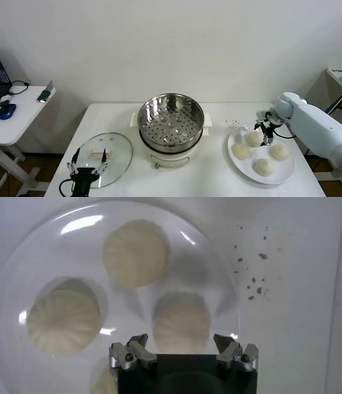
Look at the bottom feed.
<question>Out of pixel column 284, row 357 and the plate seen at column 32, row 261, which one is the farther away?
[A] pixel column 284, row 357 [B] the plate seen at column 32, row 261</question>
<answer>A</answer>
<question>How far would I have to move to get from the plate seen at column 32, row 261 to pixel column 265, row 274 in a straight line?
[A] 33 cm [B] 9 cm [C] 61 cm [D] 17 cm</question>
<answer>A</answer>
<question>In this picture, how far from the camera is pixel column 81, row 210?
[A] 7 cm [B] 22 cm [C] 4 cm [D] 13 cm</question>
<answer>B</answer>
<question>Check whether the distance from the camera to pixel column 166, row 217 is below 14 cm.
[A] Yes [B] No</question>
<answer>B</answer>
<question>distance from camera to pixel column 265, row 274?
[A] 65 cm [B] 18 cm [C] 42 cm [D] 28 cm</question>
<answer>D</answer>
